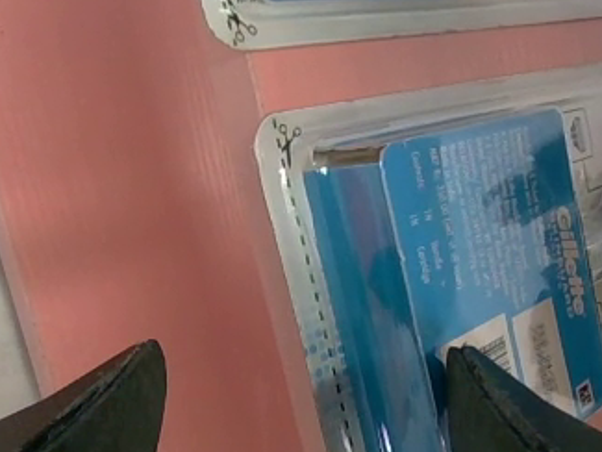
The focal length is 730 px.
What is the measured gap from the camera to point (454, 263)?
0.506 ft

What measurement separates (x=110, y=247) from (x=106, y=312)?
1.06 inches

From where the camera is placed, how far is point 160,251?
32.0 cm

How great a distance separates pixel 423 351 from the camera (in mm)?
146

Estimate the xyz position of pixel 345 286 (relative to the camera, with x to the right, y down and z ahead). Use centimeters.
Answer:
(1.0, 1.3, 15.6)

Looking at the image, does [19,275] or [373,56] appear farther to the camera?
[19,275]

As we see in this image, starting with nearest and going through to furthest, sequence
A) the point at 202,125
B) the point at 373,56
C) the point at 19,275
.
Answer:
the point at 373,56, the point at 19,275, the point at 202,125

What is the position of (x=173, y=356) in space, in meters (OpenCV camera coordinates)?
(-0.056, 0.057, 0.319)

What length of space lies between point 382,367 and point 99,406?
2.62 inches

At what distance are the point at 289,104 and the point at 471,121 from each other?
4.7 cm

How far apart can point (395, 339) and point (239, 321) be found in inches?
7.87

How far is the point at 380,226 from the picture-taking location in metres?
0.148

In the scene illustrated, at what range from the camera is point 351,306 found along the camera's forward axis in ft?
0.512

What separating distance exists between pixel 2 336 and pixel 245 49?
20.2 cm

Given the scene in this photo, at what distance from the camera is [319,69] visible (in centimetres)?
16.9

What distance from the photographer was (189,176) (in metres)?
0.334

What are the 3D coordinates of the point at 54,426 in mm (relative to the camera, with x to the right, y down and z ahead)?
(-33, 27, 97)

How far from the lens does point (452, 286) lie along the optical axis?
0.502 ft

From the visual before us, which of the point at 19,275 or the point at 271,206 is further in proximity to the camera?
the point at 19,275

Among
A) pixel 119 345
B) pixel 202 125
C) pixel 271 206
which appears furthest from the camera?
pixel 202 125

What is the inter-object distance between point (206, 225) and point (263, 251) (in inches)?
6.98

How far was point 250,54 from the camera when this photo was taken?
156mm

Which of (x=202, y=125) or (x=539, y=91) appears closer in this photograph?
(x=539, y=91)
